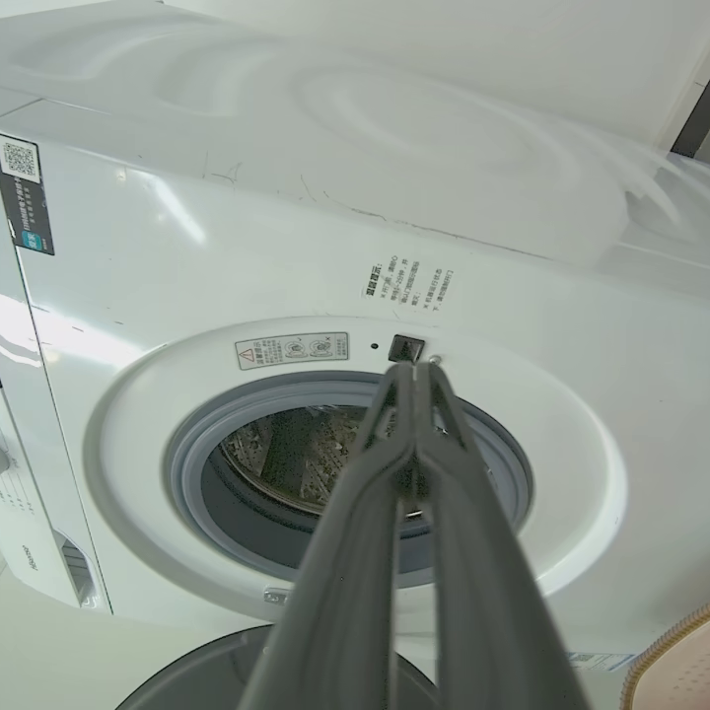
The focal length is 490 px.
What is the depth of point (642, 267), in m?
0.31
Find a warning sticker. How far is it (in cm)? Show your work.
Position in the image: (308, 346)
Edge pixels: (235, 355), (347, 344)
Size in the image = √((347 − 235)² + (355 − 344)²) = 113 px
Actual size ≈ 8.1 cm
Depth = focal length × actual size / size in the image = 490 × 8.1 / 113 = 35.1 cm
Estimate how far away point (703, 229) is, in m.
0.43
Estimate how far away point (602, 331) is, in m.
0.31
